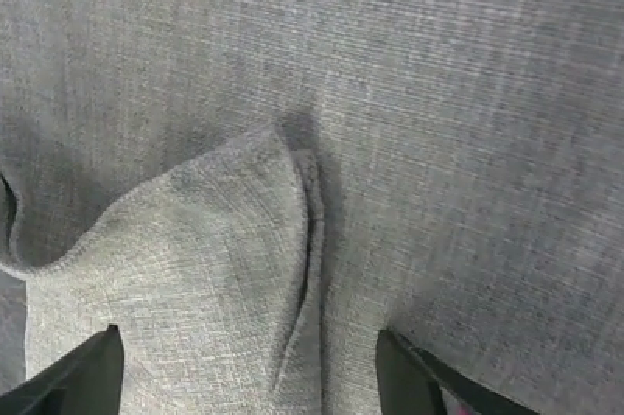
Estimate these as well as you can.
Please say if the cloth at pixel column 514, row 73 is on the left or right of the tool.
=> Right.
Given the gripper's current pointing direction, how far ahead of the fingertips is the cloth, in cm?
=> ~2.2 cm.
